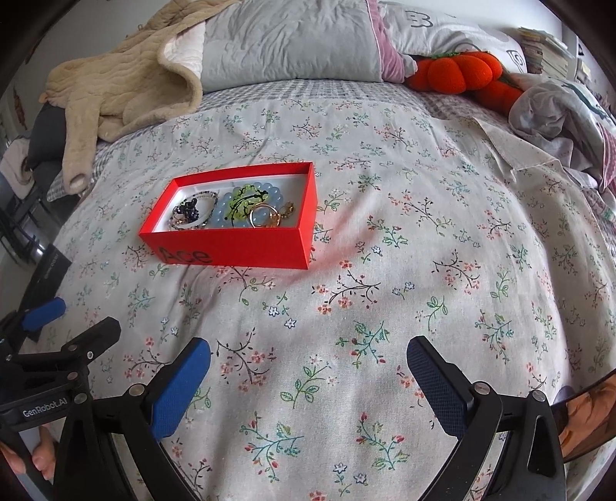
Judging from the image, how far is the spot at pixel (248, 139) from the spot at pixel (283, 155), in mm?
111 mm
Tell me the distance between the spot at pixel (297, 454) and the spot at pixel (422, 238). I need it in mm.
230 mm
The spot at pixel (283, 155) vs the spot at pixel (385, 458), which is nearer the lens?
the spot at pixel (385, 458)
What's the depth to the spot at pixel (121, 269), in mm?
243 mm
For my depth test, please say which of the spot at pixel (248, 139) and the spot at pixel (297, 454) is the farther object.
the spot at pixel (248, 139)
